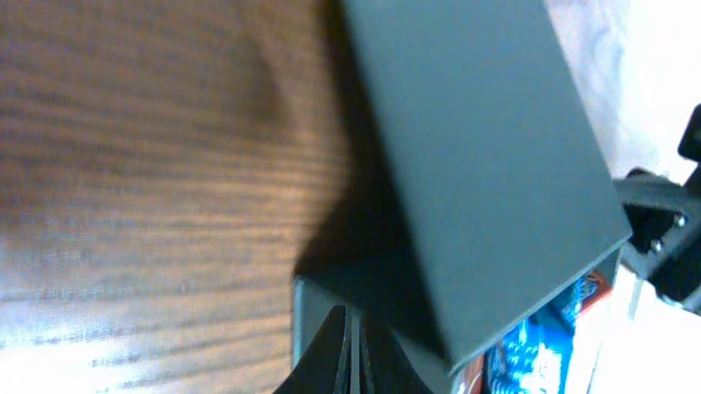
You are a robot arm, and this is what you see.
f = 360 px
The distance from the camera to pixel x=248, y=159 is 13 cm.
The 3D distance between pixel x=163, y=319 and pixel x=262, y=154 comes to 7 cm.
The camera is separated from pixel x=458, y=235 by 13 cm.
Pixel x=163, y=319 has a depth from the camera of 12 cm.
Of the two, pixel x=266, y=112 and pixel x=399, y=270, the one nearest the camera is pixel x=266, y=112.
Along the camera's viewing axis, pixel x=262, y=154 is 14 cm out.
